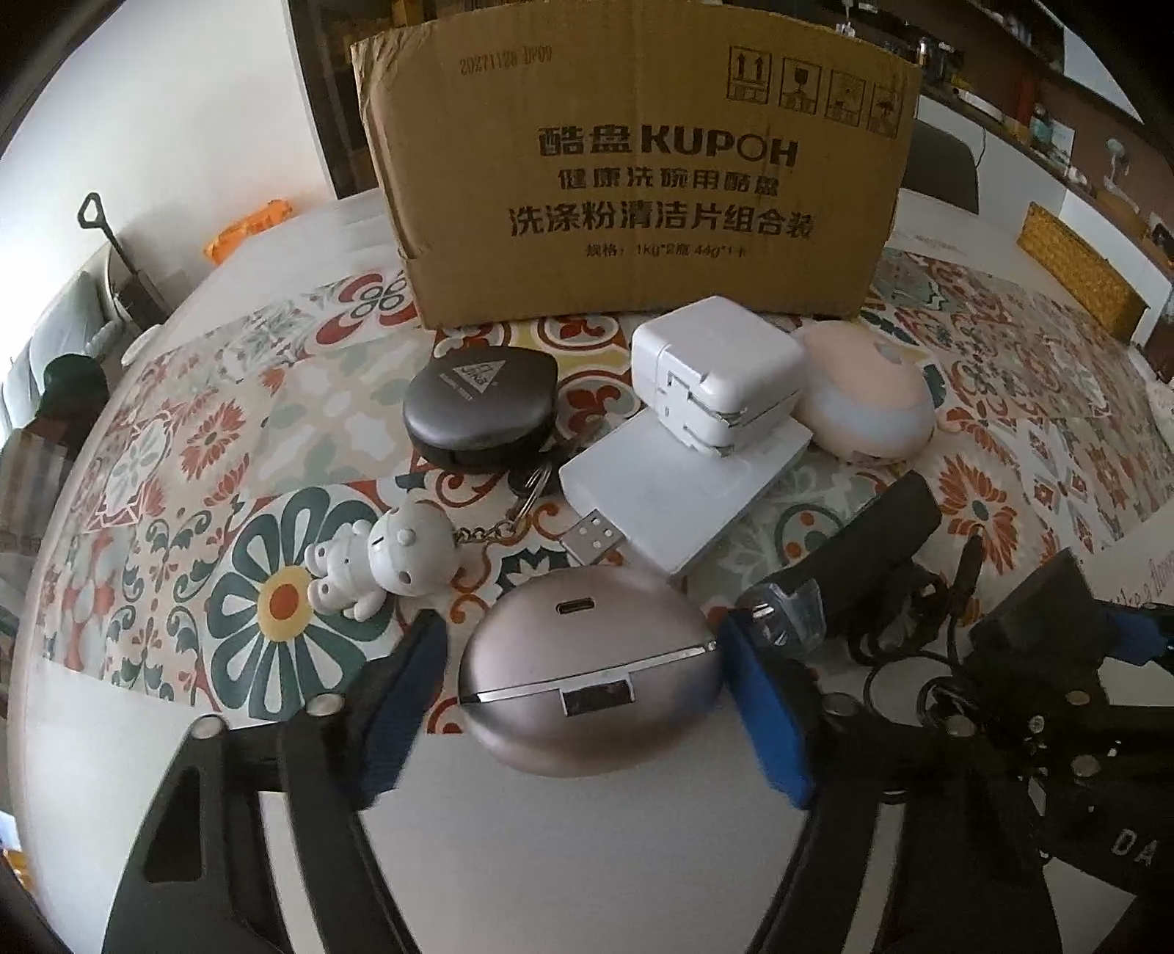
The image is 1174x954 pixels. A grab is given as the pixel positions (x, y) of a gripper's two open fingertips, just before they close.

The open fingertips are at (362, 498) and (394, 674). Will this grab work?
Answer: Yes

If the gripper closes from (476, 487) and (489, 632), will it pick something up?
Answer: No

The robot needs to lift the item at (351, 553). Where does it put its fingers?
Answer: [[284, 602], [516, 544]]

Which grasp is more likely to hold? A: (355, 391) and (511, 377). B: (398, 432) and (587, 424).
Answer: B

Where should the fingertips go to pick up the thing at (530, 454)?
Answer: [[399, 440], [584, 402]]

